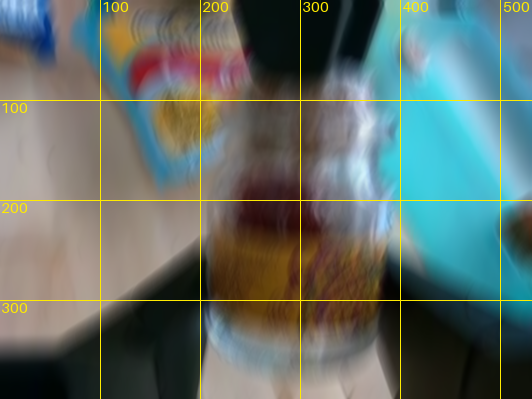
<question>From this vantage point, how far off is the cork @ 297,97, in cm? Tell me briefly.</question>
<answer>I'd say 7.5 cm.</answer>
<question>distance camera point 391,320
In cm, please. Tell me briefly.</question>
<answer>Roughly 9.4 cm.</answer>
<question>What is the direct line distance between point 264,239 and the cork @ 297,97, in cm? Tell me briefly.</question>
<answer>The distance is about 2.8 cm.</answer>
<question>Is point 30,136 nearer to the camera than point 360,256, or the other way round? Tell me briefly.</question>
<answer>Point 360,256 is nearer the lens.</answer>
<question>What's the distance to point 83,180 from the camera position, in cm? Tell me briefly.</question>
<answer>Roughly 21.1 cm.</answer>
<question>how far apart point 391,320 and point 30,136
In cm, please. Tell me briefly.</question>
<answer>Around 20.2 cm, point to point.</answer>
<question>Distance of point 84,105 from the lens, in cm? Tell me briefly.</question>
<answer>Looks like 22.9 cm.</answer>
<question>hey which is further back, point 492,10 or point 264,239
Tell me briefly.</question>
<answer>The more distant is point 492,10.</answer>
